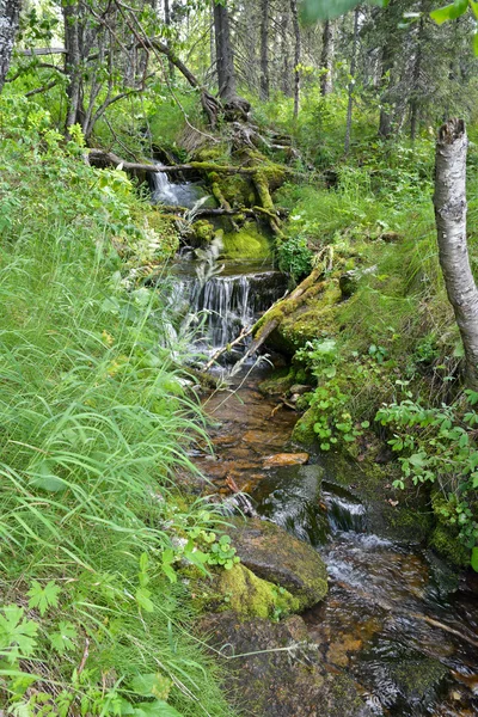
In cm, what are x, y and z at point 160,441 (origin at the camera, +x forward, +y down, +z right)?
(216, 37, -35)

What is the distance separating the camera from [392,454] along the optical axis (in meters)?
4.23

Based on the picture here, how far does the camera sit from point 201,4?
455 centimetres

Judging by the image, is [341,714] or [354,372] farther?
[354,372]

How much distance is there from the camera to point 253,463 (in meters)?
4.38

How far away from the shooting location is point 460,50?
10.1m

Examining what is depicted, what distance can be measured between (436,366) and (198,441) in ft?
7.31

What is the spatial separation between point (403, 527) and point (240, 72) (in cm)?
1538

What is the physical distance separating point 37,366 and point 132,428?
20.4 inches

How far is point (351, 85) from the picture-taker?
32.2 feet

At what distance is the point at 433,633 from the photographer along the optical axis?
296 centimetres

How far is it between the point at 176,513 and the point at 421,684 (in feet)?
5.26

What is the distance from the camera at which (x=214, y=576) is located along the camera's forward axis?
8.27ft

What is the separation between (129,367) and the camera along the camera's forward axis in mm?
2318

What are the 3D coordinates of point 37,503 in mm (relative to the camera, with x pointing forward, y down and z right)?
(1524, 457, -634)

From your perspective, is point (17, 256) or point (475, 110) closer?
point (17, 256)

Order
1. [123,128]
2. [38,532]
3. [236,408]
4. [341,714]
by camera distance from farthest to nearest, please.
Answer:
[123,128] > [236,408] > [341,714] > [38,532]

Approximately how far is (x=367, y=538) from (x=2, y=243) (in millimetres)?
3369

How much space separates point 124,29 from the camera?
4.90 m

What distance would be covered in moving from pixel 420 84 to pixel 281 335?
7.77m

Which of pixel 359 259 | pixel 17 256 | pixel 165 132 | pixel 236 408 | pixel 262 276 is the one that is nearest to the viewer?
pixel 17 256

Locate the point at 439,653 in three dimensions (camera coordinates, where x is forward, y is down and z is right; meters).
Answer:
(2.82, 1.72, 1.17)

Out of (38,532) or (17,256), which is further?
(17,256)
